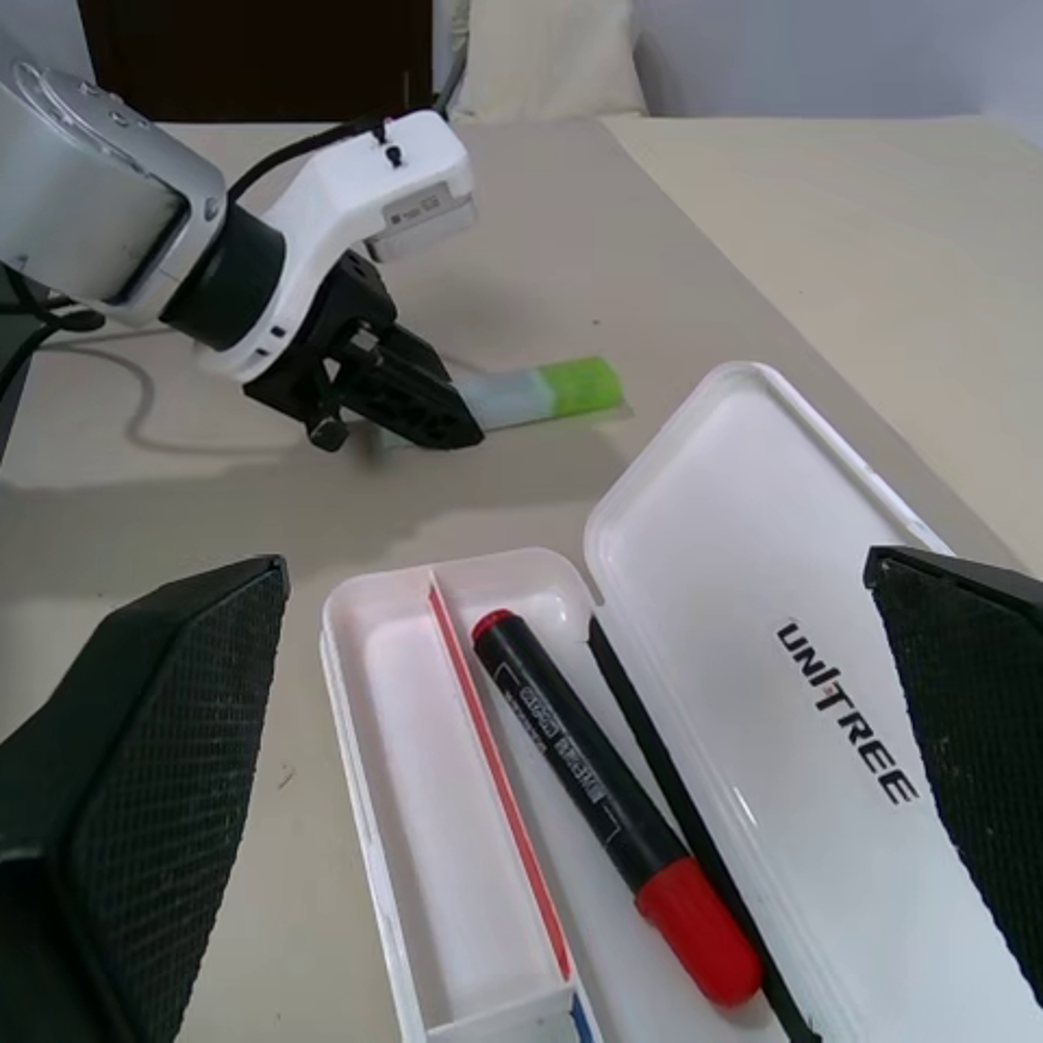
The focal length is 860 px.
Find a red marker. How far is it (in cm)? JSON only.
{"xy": [676, 896], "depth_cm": 21.4}
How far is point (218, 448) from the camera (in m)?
0.361
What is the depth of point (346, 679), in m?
0.278
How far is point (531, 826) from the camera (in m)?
0.242
